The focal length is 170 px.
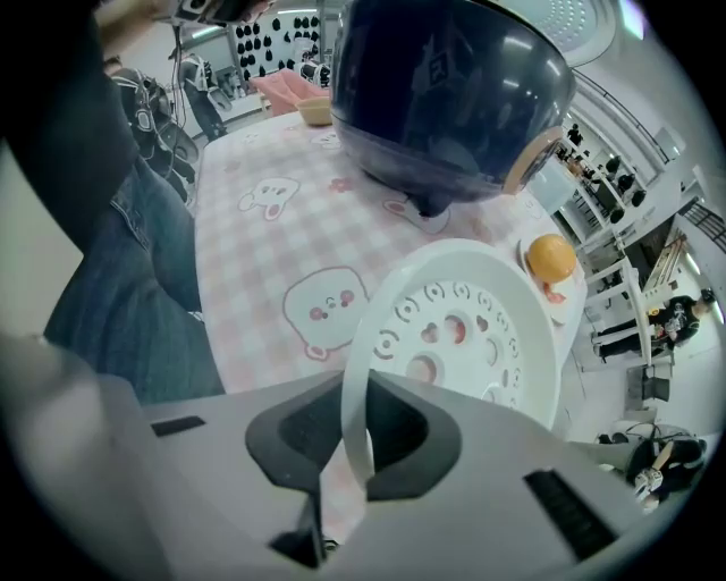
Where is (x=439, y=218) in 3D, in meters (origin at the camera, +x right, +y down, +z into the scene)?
(0.105, -0.093, 0.211)

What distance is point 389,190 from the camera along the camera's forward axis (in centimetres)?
22.3

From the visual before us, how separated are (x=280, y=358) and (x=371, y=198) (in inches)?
8.50

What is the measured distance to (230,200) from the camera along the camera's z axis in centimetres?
20.3

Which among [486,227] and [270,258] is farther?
[486,227]

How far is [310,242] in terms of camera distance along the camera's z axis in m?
0.18

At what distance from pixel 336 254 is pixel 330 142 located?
0.26 metres

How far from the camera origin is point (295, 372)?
0.14 meters

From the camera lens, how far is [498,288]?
14.8 cm

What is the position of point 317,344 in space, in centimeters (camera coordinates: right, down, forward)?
(-4.0, 5.1, 14.7)

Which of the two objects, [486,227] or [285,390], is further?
[486,227]

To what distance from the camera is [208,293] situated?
153mm

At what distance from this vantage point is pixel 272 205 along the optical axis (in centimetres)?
20.1

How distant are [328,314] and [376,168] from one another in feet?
0.58

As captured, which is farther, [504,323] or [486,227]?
[486,227]

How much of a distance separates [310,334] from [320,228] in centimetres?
11.8

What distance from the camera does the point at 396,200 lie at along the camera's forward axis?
216mm
